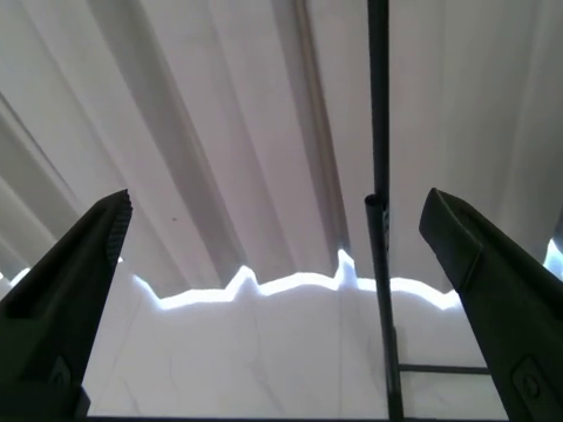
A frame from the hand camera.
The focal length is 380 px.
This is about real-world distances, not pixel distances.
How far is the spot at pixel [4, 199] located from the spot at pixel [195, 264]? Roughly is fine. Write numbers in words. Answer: seven hundred twenty-nine millimetres
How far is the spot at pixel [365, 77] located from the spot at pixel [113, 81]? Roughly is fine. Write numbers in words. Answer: five hundred seventy-four millimetres
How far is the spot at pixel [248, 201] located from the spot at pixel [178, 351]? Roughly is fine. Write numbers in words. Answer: five hundred forty-eight millimetres
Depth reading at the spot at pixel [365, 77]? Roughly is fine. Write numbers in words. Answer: eight hundred forty-two millimetres
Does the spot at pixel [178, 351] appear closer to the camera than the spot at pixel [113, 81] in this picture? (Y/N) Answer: N
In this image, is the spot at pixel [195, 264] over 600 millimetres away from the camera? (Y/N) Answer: Y
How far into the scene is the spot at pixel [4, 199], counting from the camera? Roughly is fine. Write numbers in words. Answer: one thousand two hundred sixty-four millimetres
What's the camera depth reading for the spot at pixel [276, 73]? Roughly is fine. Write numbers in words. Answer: eight hundred forty-eight millimetres
